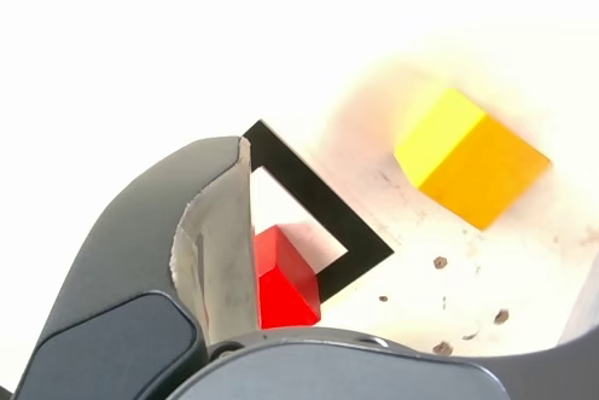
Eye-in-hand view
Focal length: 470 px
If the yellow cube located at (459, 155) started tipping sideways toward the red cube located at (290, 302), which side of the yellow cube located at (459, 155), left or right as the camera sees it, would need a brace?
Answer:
Left
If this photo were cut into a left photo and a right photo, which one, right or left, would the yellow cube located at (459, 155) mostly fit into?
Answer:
Right
